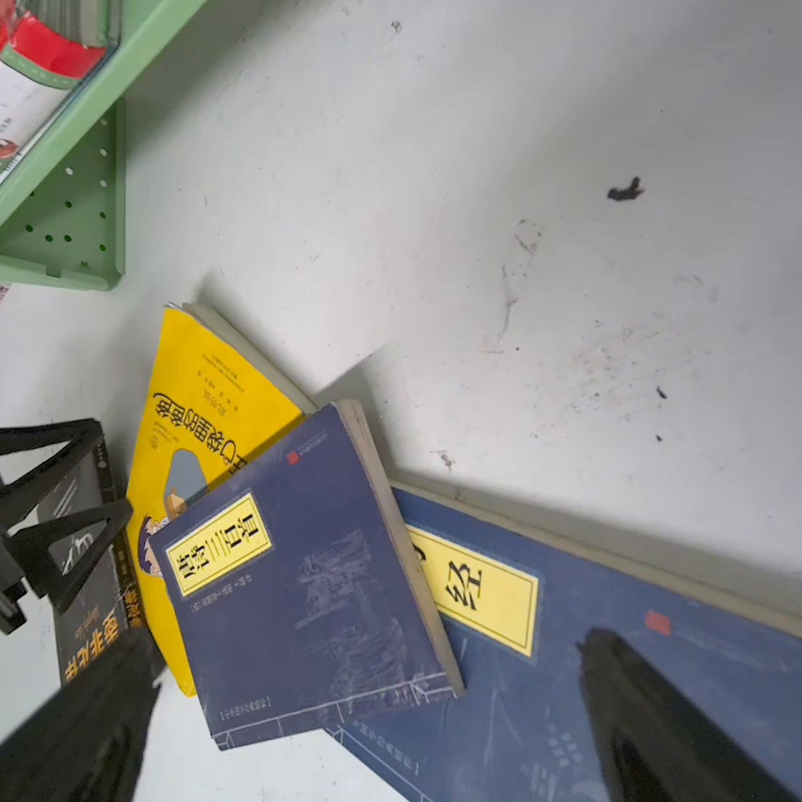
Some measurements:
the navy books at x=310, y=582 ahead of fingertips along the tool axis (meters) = 0.123
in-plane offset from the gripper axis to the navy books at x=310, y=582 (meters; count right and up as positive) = -0.025, -0.119
